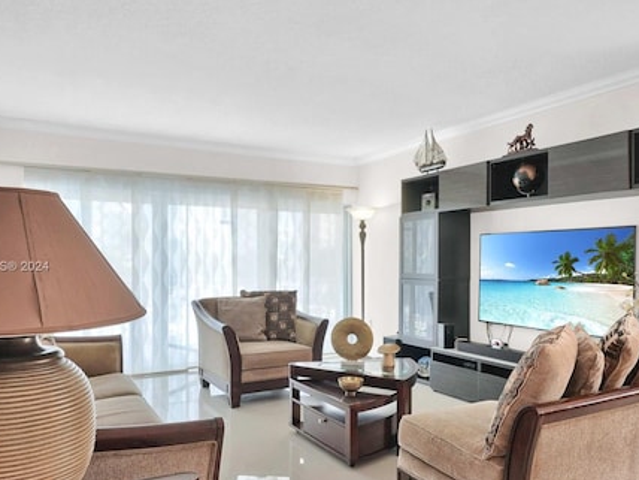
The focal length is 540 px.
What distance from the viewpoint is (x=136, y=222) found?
555 cm

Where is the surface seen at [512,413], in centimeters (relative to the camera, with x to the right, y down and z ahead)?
(71, 64, 191)

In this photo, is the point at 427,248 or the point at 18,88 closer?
the point at 18,88

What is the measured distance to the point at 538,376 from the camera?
188 cm

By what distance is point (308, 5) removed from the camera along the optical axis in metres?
2.79

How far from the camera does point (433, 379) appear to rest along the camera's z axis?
475cm

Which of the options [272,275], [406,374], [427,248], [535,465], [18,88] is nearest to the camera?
[535,465]

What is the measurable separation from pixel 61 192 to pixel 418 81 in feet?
11.7

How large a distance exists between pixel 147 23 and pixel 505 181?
2.94m

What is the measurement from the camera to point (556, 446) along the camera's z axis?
1.90 meters

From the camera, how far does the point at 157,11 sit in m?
2.88

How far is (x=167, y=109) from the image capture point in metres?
4.67

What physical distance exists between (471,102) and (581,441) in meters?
3.03

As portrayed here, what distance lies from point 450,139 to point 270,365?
275 centimetres

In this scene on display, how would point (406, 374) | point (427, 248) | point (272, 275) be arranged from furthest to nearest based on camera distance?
point (272, 275), point (427, 248), point (406, 374)

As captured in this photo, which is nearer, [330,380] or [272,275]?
[330,380]

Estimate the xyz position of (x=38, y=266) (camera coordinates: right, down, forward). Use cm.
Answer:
(-52, 5, 101)

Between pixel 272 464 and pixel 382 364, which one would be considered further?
pixel 382 364

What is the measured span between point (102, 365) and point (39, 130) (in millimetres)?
2714

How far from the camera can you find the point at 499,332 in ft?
15.2

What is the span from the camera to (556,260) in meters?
4.06

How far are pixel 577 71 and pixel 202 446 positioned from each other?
3.41m

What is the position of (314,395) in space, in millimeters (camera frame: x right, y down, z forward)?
(-31, 1013, 3447)
